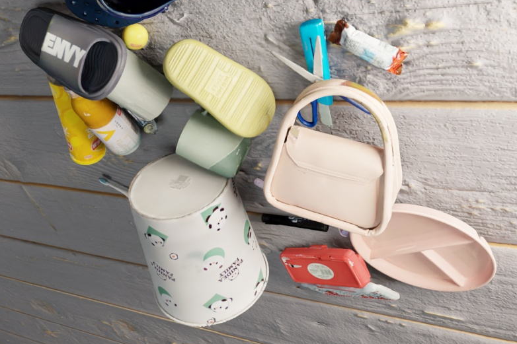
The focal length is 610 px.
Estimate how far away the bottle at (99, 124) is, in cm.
106.8
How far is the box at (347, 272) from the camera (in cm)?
113.9
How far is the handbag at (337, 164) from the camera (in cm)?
86.8
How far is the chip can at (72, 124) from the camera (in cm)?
113.6
